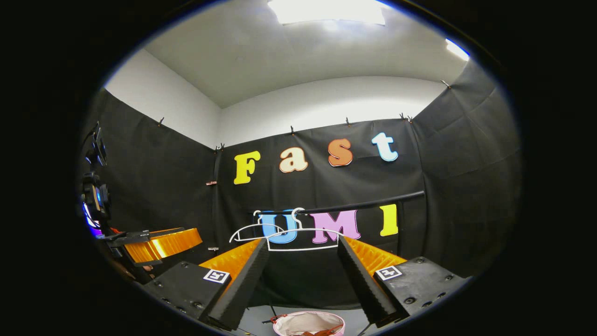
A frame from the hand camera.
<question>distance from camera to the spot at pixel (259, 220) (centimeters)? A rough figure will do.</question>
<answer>Close to 105 cm.</answer>
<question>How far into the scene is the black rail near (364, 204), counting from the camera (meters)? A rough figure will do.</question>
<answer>Estimated at 0.35 m.</answer>
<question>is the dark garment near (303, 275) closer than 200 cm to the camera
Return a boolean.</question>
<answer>True</answer>
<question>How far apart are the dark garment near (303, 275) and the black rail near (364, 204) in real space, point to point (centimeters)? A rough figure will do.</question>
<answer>Around 96 cm.</answer>
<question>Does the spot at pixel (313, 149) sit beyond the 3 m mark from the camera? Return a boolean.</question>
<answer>False</answer>
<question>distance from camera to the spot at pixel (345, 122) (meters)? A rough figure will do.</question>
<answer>The camera is 1.25 m from the spot at pixel (345, 122).</answer>
